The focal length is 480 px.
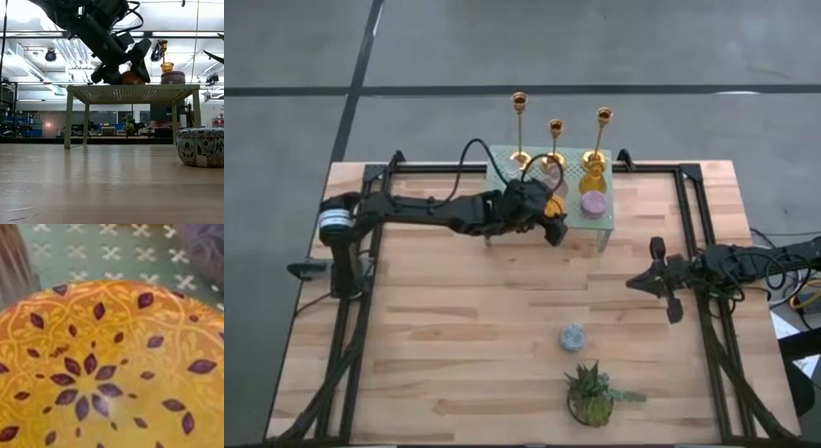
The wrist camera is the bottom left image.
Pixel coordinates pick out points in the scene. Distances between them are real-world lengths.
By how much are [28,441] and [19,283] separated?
55 mm

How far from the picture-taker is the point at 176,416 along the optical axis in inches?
2.68

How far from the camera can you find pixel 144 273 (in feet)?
0.53

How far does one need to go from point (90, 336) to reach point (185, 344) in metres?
0.01

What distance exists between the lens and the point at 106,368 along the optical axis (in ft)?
0.23

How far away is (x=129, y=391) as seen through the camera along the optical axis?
0.07 metres

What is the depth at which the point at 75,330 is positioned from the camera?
2.97 inches

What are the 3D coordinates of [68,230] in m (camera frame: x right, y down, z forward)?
(-0.016, -0.037, 0.165)

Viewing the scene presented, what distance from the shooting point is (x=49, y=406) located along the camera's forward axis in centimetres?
6.7

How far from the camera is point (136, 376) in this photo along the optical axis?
0.233 ft

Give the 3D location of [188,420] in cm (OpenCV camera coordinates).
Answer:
(1.0, 1.2, 6.8)

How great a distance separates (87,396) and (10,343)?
0.050ft

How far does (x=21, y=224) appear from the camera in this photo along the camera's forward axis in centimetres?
16.4

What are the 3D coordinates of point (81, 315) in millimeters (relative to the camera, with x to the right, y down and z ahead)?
(-5, -3, 77)

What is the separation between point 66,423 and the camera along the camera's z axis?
0.07 m

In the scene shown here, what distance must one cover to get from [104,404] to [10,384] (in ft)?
0.05
